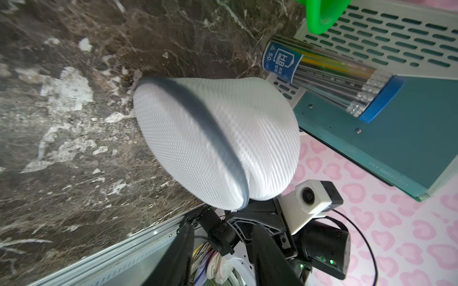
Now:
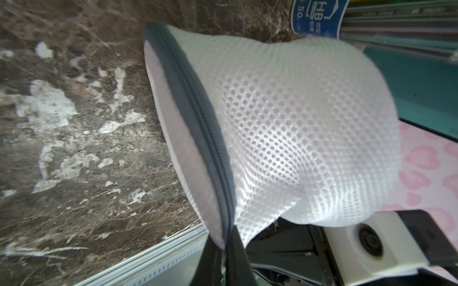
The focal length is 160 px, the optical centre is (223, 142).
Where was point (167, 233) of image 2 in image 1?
[133, 230]
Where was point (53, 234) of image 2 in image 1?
[21, 222]
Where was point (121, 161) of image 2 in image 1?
[114, 151]
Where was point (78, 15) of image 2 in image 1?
[121, 24]
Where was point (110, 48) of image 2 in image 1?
[137, 53]
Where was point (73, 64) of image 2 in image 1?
[104, 60]
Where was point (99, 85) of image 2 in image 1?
[119, 80]
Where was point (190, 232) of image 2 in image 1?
[152, 231]
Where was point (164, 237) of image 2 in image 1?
[129, 234]
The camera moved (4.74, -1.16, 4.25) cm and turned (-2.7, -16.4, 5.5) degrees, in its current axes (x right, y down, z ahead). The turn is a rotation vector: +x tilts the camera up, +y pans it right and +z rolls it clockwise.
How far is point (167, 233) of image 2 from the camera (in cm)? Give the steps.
In image 1: (133, 230)
Lens distortion: small, but non-square pixels can throw off triangulation
Depth by eye ≈ 32.9 cm
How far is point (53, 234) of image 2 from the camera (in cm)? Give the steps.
In image 1: (21, 222)
Lens distortion: small, but non-square pixels can throw off triangulation
Depth by eye ≈ 18.5 cm
